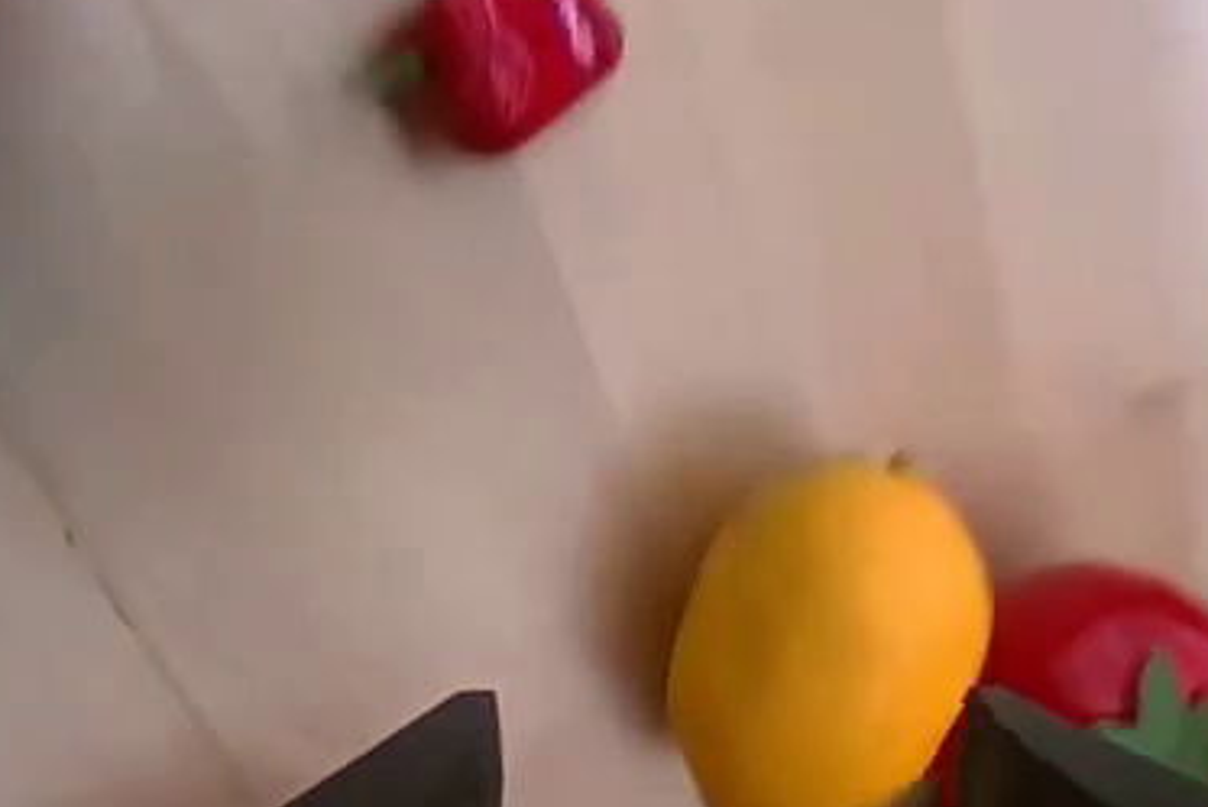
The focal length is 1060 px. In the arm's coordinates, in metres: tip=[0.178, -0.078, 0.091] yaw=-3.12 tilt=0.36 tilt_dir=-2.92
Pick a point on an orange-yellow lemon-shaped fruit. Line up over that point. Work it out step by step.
Orange-yellow lemon-shaped fruit: at (824, 640)
Spot straight below the gripper: (490, 505)
Gap right in the image: about 0.050 m
Gap up in the image: about -0.018 m
Image right, in the arm's axes = (cos(yaw), sin(yaw)) = (cos(-3.12), sin(-3.12)) = (-1.000, -0.022)
Image up, in the arm's axes = (-sin(yaw), cos(yaw)) = (0.022, -1.000)
Move = gap right * image right + gap up * image up = 0.050 * (-1.000, -0.022) + (-0.018) * (0.022, -1.000) = (-0.050, 0.017) m
Target = tip + move = (0.178, -0.078) + (-0.050, 0.017) = (0.128, -0.061) m
Distance to move = sqrt((-0.050)^2 + 0.017^2) = 0.053 m
Lined up before the move (within 0.02 m)? 0.053 >= 0.02, so no
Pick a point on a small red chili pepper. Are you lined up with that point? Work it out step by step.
Small red chili pepper: at (506, 59)
Spot straight below the gripper: (490, 505)
Gap right in the image: about -0.002 m
Gap up in the image: about 0.077 m
Image right, in the arm's axes = (cos(yaw), sin(yaw)) = (cos(-3.12), sin(-3.12)) = (-1.000, -0.022)
Image up, in the arm's axes = (-sin(yaw), cos(yaw)) = (0.022, -1.000)
Move = gap right * image right + gap up * image up = -0.002 * (-1.000, -0.022) + 0.077 * (0.022, -1.000) = (0.004, -0.077) m
Target = tip + move = (0.178, -0.078) + (0.004, -0.077) = (0.182, -0.155) m
Distance to move = sqrt(0.004^2 + (-0.077)^2) = 0.077 m
Lined up (within 0.02 m)? 0.077 >= 0.02, so no
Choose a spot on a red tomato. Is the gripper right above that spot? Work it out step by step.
Red tomato: at (1109, 656)
Spot straight below the gripper: (490, 505)
Gap right in the image: about 0.118 m
Gap up in the image: about -0.031 m
Image right, in the arm's axes = (cos(yaw), sin(yaw)) = (cos(-3.12), sin(-3.12)) = (-1.000, -0.022)
Image up, in the arm's axes = (-sin(yaw), cos(yaw)) = (0.022, -1.000)
Move = gap right * image right + gap up * image up = 0.118 * (-1.000, -0.022) + (-0.031) * (0.022, -1.000) = (-0.119, 0.028) m
Target = tip + move = (0.178, -0.078) + (-0.119, 0.028) = (0.059, -0.050) m
Distance to move = sqrt((-0.119)^2 + 0.028^2) = 0.122 m
Lined up (within 0.02 m)? 0.122 >= 0.02, so no
